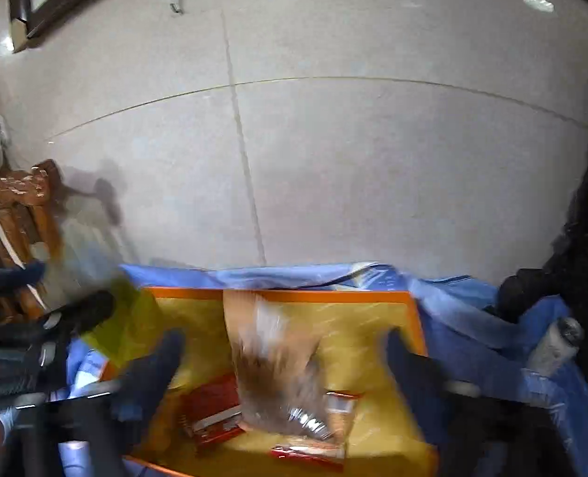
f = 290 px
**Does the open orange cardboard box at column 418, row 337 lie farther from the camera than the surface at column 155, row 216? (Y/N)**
N.

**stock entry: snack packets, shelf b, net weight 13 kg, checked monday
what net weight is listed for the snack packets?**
13 kg

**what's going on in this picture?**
an open yellow box with an orange rim sits on blue fabric on a tiled floor, with a few packets inside and blurry dark gripper parts around the edges.

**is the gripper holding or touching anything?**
maybe a blurry yellow-green item, hard to tell

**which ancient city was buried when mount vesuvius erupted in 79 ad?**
pompeii

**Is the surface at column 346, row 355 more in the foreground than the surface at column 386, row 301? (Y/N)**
N.

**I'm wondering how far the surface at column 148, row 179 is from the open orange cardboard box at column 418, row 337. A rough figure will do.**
Around 0.44m.

